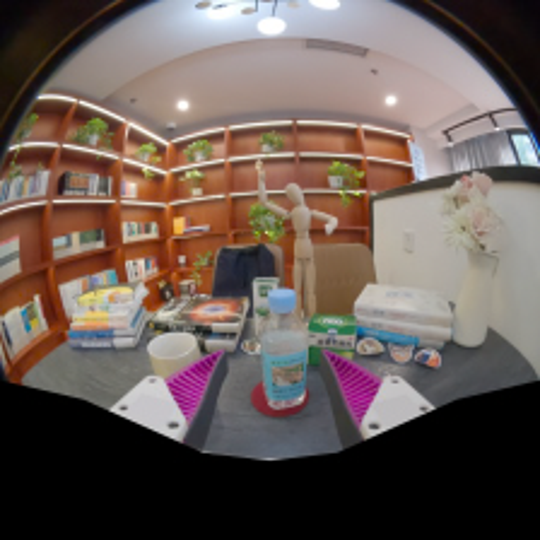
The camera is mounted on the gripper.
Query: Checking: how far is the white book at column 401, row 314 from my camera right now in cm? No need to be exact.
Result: Around 36 centimeters.
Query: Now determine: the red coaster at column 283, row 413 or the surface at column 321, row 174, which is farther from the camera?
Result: The surface at column 321, row 174 is further.
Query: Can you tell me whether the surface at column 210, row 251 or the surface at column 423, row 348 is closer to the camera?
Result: The surface at column 423, row 348 is in front.
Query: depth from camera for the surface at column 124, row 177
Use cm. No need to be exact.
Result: Somewhere near 163 centimeters.
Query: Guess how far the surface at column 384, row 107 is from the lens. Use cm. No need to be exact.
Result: It's 160 centimeters away.
